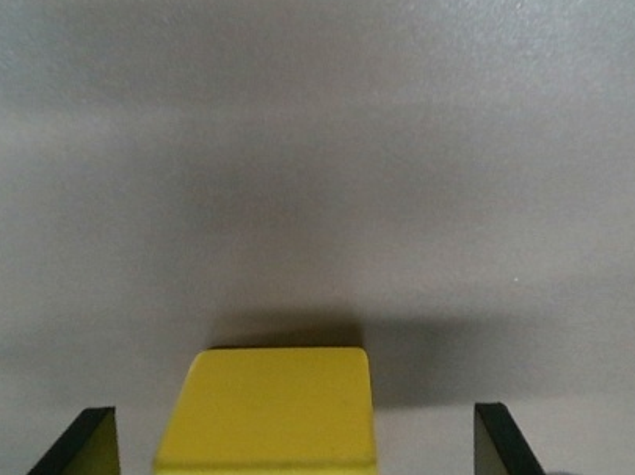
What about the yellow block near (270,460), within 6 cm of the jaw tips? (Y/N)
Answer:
Y
